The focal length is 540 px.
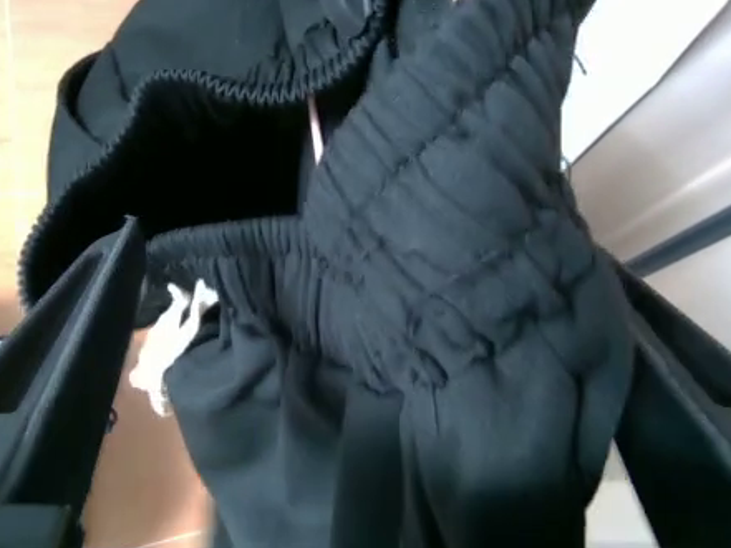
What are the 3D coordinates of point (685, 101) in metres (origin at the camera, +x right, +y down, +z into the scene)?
(0.370, -0.202, 0.666)

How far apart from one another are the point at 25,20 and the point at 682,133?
4.925 ft

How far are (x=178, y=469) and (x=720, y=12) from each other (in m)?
1.100

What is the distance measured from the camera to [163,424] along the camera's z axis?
41.95 inches

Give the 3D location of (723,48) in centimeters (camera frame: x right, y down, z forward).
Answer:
(38.2, -24.3, 61.8)

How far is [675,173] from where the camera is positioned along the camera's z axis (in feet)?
2.403

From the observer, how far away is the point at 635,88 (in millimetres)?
681

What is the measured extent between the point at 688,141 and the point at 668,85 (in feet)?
0.247

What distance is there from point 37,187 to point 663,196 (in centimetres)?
121.3

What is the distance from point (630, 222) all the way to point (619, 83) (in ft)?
0.732

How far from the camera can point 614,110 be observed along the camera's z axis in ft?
2.321

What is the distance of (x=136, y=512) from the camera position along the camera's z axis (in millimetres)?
980

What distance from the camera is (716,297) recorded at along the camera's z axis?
2.232ft

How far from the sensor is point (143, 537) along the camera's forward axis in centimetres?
96.7

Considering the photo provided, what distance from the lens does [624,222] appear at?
0.828 m

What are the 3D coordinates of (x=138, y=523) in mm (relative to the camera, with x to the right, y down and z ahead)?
(-433, 478, 973)

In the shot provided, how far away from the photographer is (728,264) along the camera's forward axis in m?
0.647
